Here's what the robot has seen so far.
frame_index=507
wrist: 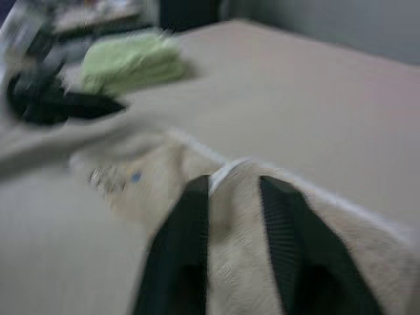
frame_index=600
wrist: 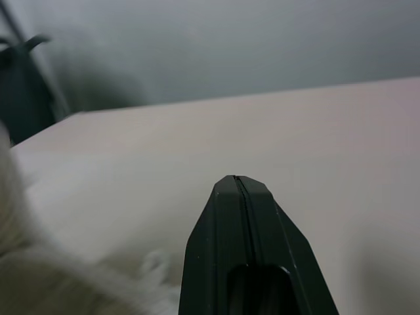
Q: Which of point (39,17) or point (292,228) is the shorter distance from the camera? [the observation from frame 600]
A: Point (292,228).
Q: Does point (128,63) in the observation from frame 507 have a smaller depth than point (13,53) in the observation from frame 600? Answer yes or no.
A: Yes.
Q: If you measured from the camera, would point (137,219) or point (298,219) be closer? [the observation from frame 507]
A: Point (298,219).
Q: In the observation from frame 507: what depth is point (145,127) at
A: Around 33.4 centimetres.
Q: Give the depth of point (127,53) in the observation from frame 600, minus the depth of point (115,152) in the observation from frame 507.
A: 49.5 centimetres.
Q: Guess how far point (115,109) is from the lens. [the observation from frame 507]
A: Around 28.6 centimetres.
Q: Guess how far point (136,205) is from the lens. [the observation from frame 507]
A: Around 22.9 centimetres.
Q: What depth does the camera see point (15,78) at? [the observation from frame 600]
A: Around 80.5 centimetres.
